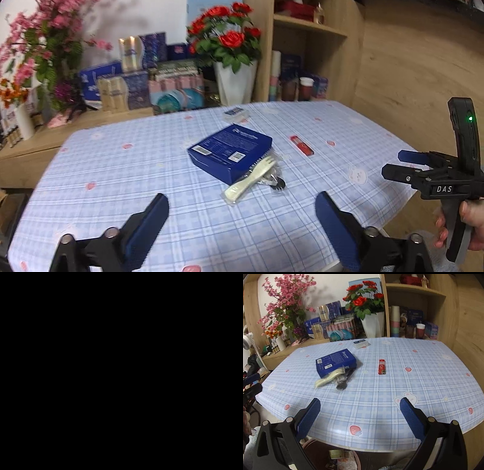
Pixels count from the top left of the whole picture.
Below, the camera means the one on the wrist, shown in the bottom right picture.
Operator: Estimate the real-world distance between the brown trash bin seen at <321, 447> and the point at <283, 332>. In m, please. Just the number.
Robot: 1.407
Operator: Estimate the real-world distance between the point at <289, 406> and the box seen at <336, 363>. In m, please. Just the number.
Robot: 0.239
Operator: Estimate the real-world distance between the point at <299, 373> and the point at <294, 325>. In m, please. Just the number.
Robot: 0.864
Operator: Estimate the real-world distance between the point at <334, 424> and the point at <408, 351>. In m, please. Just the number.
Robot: 0.438
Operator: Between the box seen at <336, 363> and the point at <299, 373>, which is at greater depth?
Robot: point at <299, 373>
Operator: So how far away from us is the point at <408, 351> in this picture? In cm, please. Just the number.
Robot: 44.4
